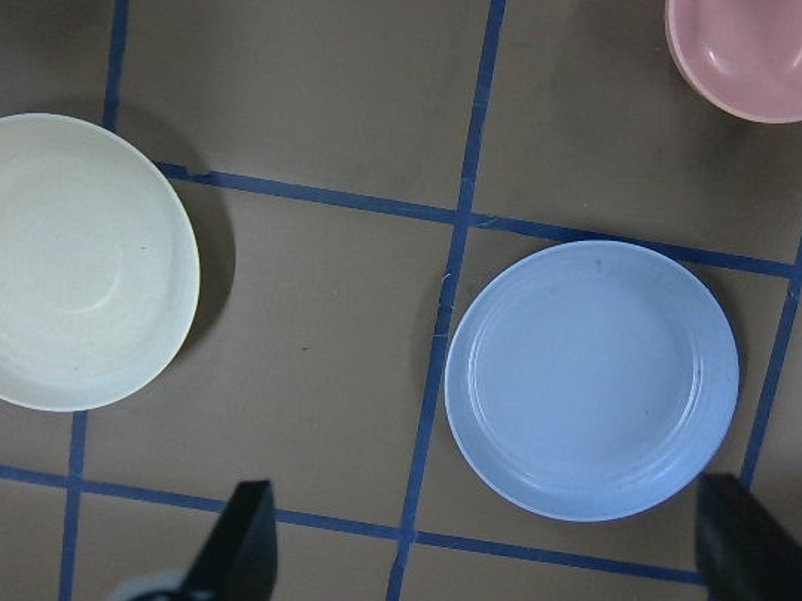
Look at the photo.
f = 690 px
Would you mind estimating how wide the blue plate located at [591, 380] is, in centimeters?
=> 20.2 cm
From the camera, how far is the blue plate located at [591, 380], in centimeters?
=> 49.5 cm
